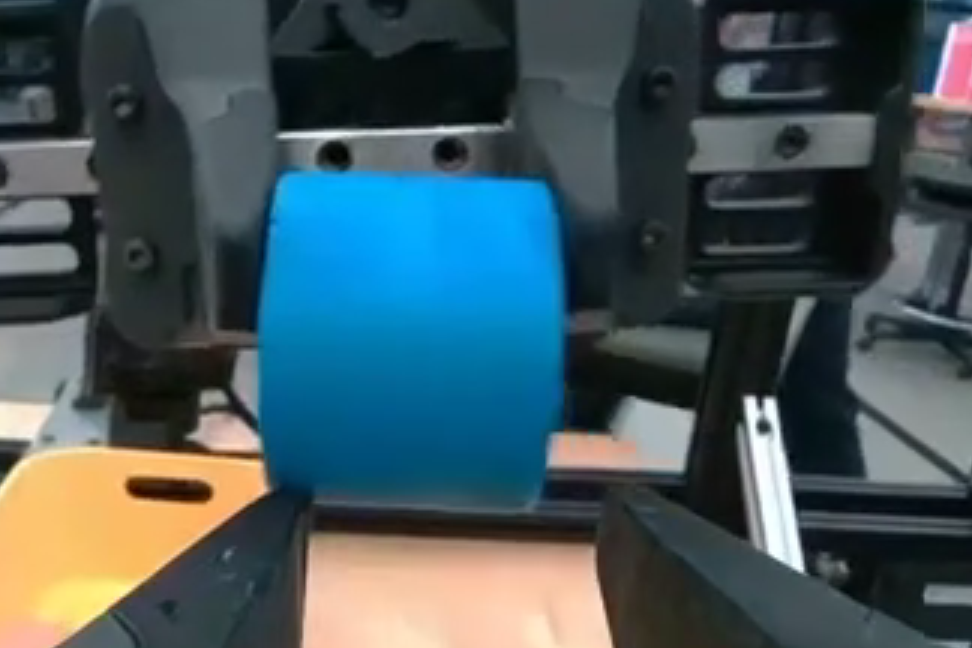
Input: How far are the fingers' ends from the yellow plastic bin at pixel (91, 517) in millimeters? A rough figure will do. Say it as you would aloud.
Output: four hundred twenty-three millimetres
